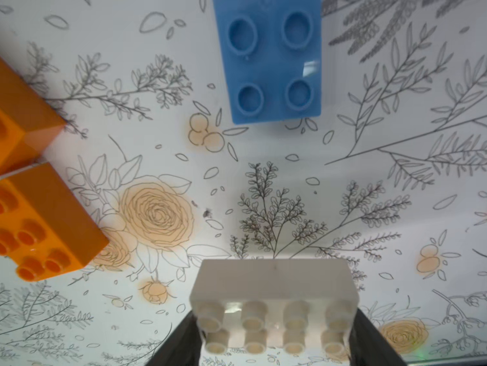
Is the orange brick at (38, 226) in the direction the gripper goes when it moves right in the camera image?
no
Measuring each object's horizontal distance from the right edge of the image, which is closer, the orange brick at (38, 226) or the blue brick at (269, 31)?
the blue brick
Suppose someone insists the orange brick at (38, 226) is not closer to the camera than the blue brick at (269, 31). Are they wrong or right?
right
